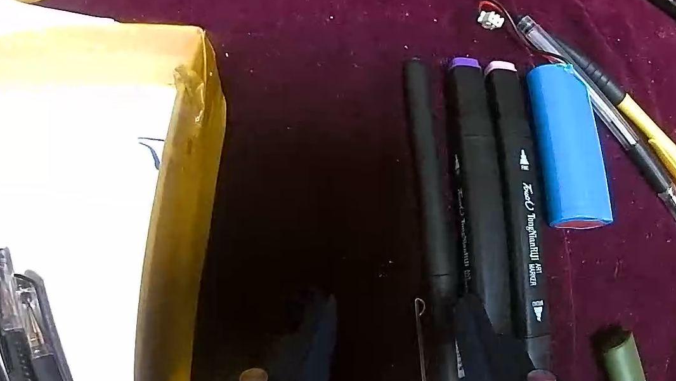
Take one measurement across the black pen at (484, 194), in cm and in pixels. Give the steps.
Physical size ≈ 1.7 cm
Opposite edges: (456, 198), (502, 193)
Size in the image = √((502 - 456)² + (198 - 193)²) = 46 px
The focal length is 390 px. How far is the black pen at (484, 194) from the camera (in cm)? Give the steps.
Distance = focal length · physical size / size in the image = 390 · 1.7 / 46 = 14.4 cm
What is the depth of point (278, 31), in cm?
15.3
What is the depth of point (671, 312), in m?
0.154
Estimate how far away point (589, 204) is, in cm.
13.4
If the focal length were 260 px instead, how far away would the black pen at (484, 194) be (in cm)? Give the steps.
Distance = focal length · physical size / size in the image = 260 · 1.7 / 46 = 9.6 cm
